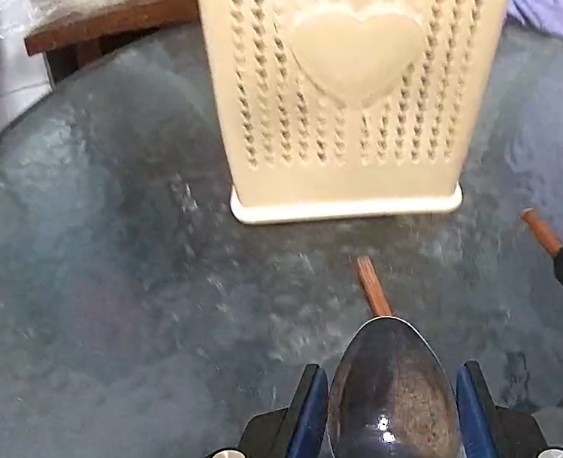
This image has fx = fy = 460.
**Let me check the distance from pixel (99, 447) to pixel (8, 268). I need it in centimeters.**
Around 14.6 centimetres.

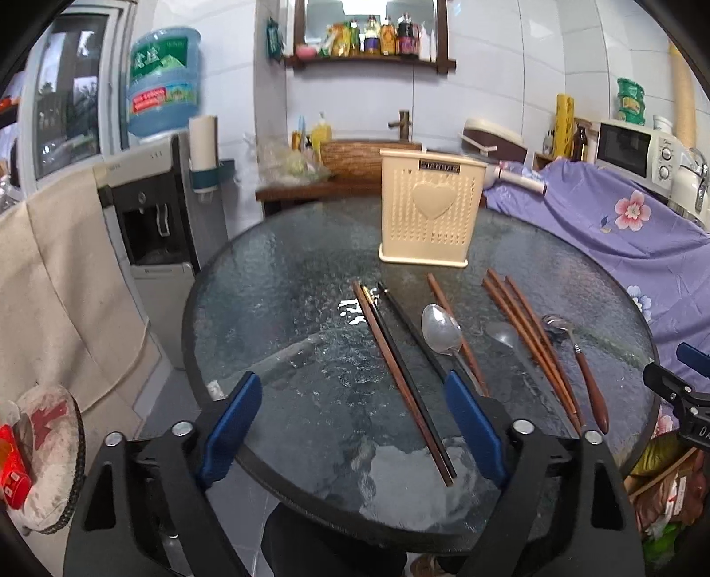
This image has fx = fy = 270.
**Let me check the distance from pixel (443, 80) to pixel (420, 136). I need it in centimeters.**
Around 33.5 centimetres.

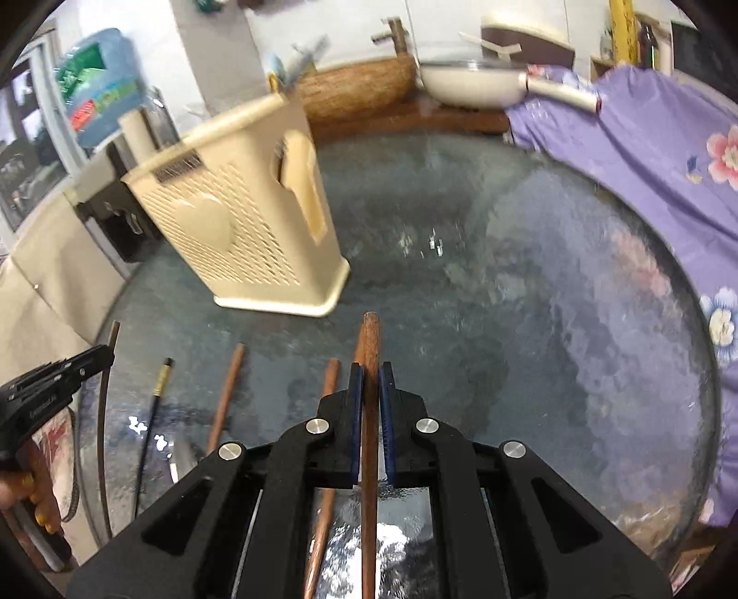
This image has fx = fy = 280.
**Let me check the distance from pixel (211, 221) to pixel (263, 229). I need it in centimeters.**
Around 4.2 centimetres.

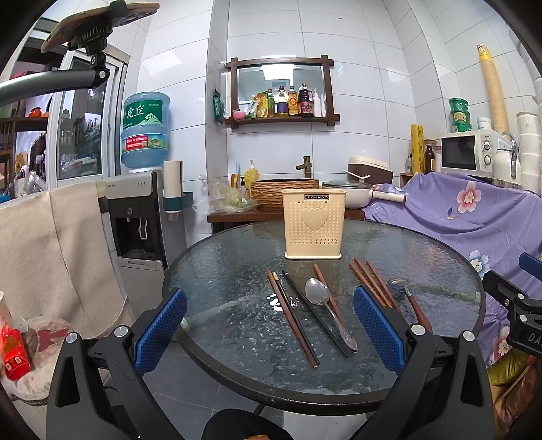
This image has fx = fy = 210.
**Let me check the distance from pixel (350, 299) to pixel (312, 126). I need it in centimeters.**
Around 129.9 centimetres.

